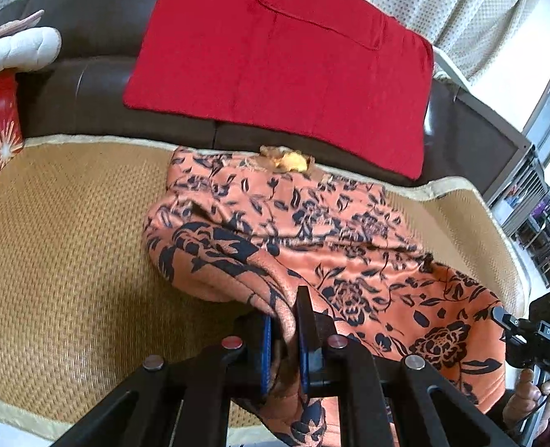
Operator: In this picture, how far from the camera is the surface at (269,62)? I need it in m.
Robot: From the lens, the surface at (269,62) is about 0.43 meters away.
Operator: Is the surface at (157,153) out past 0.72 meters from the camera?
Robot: nope
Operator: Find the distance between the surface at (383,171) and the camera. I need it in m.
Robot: The range from the camera to the surface at (383,171) is 0.59 meters.
